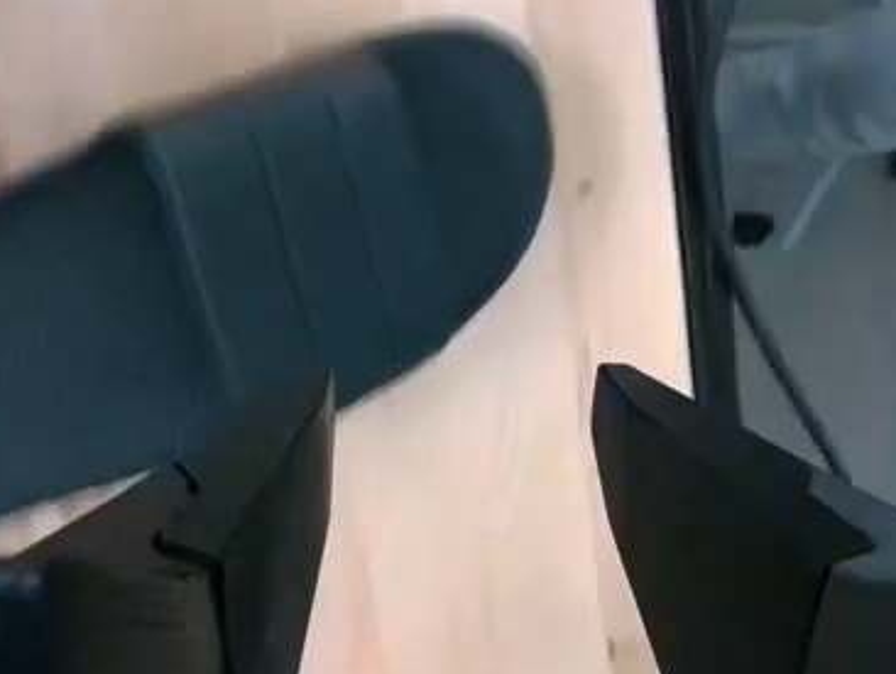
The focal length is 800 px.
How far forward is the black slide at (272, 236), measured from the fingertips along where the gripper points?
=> For the fingertips to be even with the black slide at (272, 236), the arm must advance 82 millimetres.
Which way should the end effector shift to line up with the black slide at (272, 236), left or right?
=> To reach the black slide at (272, 236), the hand has to go left.
